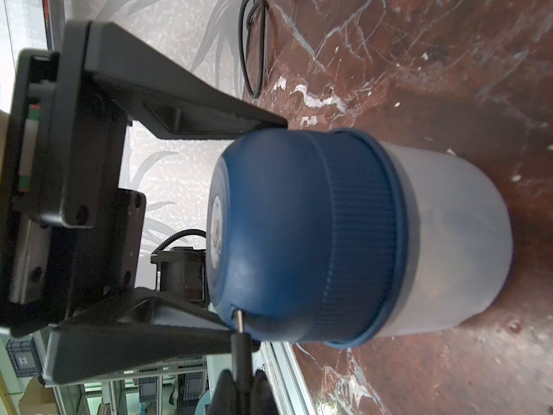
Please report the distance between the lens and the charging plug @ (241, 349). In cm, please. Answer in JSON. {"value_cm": 8.5}
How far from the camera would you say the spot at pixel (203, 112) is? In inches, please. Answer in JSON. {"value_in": 4.5}
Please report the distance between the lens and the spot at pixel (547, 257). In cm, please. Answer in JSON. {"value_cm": 11.4}
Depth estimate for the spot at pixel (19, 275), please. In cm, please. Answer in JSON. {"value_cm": 9.0}
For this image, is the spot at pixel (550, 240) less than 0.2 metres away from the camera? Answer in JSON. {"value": true}
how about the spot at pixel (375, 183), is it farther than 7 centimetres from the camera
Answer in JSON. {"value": true}
